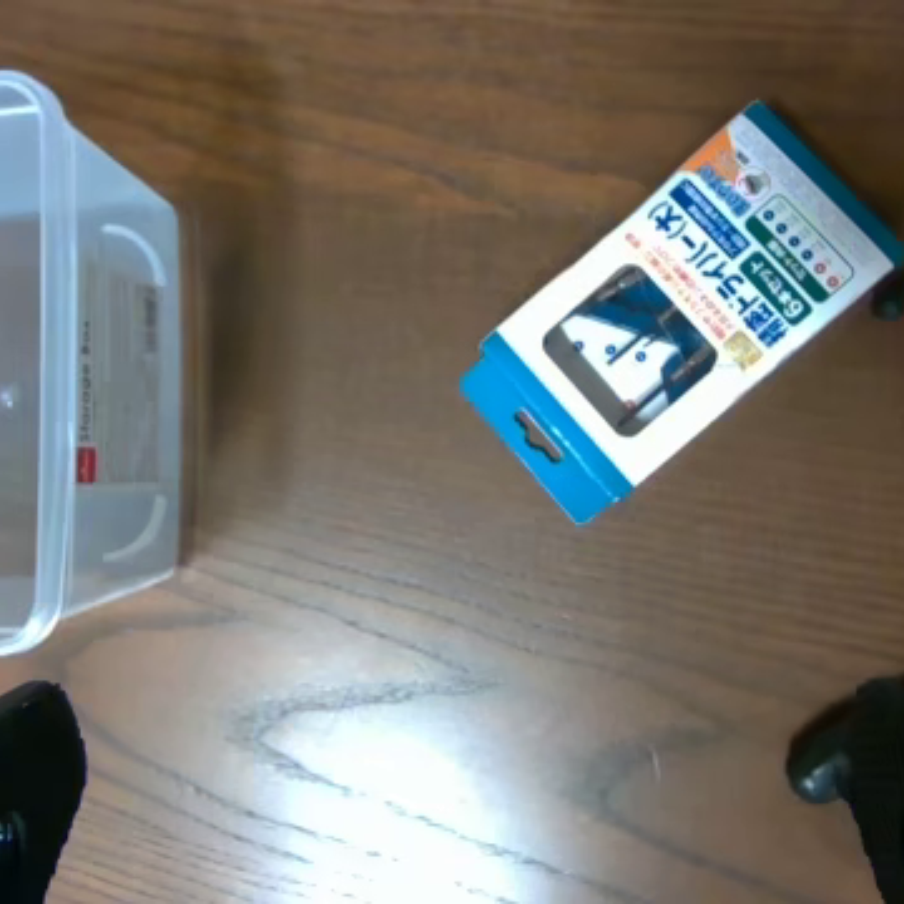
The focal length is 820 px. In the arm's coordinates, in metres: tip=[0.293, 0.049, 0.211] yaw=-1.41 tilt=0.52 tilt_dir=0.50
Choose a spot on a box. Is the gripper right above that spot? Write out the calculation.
Box: at (752, 249)
Going straight down, the gripper lands at: (558, 575)
Offset right in the picture: about 0.069 m
Offset up in the picture: about 0.117 m
Picture right, in the arm's axes = (cos(yaw), sin(yaw)) = (cos(-1.41), sin(-1.41)) = (0.160, -0.987)
Picture up, in the arm's axes = (-sin(yaw), cos(yaw)) = (0.987, 0.160)
Move = offset right * picture right + offset up * picture up = 0.069 * (0.160, -0.987) + 0.117 * (0.987, 0.160) = (0.127, -0.049) m
Target = tip + move = (0.293, 0.049) + (0.127, -0.049) = (0.420, 0.000) m
Length of the move = sqrt(0.127^2 + (-0.049)^2) = 0.136 m
Lined up (within 0.02 m)? 0.136 >= 0.02, so no
